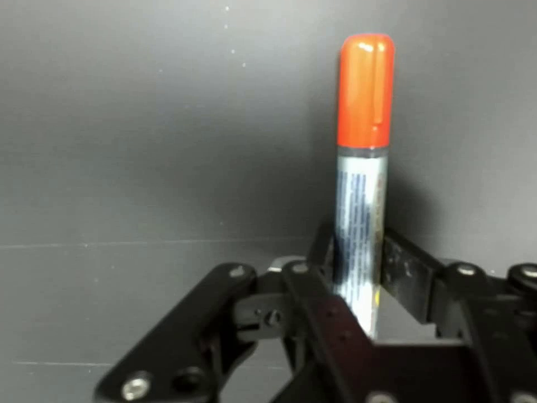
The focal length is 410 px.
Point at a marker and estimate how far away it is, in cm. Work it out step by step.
Location: (367, 51)
Edge pixels: (337, 183), (386, 186)
Size in pixels = sqrt((386 - 337)^2 + (186 - 183)^2) = 49 px
Physical size ≈ 1.8 cm
Distance from the camera = focal length * physical size / size in pixels = 410 * 1.8 / 49 = 15.1 cm
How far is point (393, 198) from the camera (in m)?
0.169
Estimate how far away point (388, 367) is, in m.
0.078
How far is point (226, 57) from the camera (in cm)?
15.6
